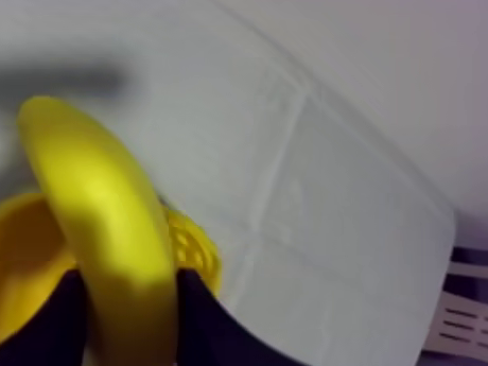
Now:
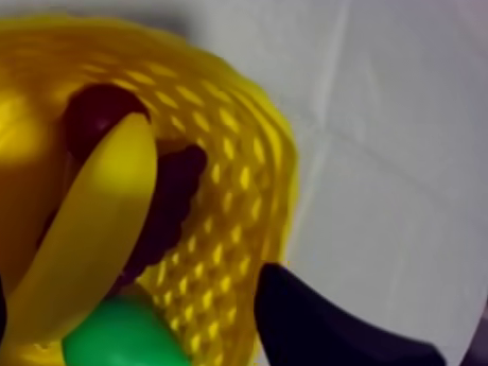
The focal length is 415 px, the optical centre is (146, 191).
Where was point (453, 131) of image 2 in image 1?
[374, 229]
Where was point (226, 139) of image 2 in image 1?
[178, 250]
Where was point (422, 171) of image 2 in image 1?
[342, 263]
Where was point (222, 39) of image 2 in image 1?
[184, 173]
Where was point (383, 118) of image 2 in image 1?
[307, 224]
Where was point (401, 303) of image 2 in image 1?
[322, 365]
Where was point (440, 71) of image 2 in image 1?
[364, 182]
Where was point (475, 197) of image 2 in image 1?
[396, 281]
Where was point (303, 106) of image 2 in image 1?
[241, 219]
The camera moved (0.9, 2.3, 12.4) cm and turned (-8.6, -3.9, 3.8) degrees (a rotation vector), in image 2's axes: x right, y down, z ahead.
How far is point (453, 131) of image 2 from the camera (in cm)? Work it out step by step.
In image 1: (374, 229)
Lens distortion: too large to triangulate
Depth ≈ 36.1 cm
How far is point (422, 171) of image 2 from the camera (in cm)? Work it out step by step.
In image 1: (342, 263)
Lens distortion: too large to triangulate
Depth ≈ 35.0 cm
